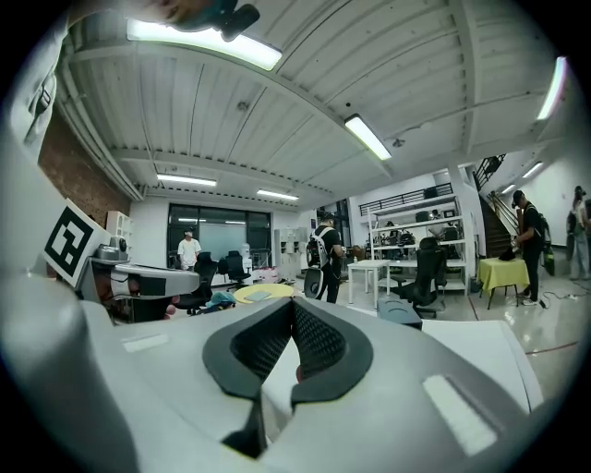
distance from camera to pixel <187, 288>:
0.5 feet.
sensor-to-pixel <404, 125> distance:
5.1 feet.
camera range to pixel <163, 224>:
10.8 feet.
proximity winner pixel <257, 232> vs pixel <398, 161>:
Pixel <398, 161>.
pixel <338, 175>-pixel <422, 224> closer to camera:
Pixel <422, 224>.
